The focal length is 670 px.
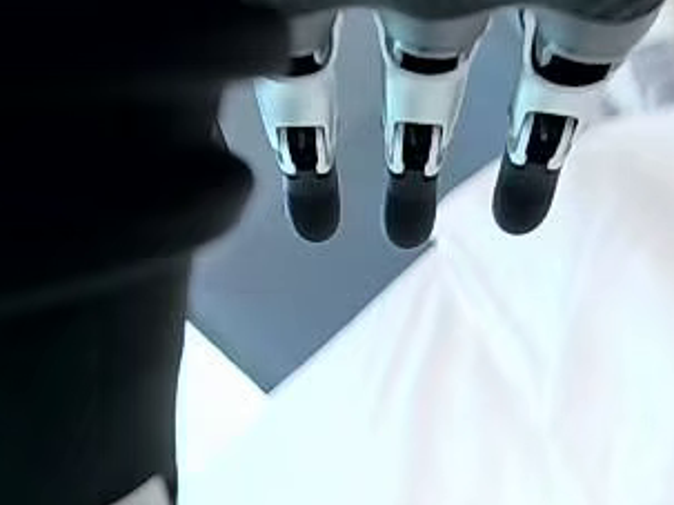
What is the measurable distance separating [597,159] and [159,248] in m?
0.533

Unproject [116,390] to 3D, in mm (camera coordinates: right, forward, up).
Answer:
(-21, 64, -13)

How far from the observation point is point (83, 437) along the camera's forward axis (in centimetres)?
6.3

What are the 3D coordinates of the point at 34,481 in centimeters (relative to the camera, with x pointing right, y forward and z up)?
(-2.9, 6.2, -2.2)

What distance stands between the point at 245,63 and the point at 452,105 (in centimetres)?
13.0

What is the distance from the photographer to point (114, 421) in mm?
64

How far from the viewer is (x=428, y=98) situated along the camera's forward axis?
18.4 centimetres

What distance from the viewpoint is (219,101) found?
0.065 metres

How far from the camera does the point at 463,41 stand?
144 mm

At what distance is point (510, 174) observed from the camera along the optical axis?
0.590 feet

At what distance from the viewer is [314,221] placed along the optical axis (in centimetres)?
19.1

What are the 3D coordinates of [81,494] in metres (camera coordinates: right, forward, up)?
(-0.025, 0.064, -0.024)

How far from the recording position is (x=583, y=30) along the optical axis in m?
0.104

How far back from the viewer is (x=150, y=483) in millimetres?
69
